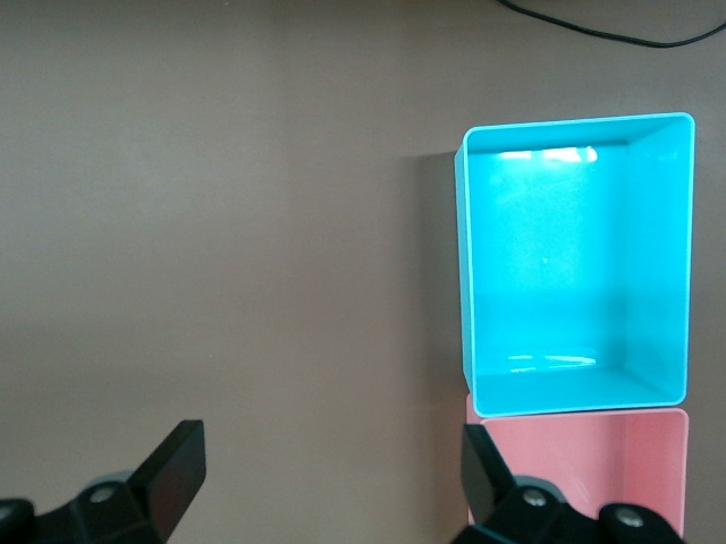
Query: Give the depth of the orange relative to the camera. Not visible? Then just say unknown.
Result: unknown
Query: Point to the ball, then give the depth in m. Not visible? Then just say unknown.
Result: unknown
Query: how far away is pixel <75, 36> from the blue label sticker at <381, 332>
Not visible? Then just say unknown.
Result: unknown
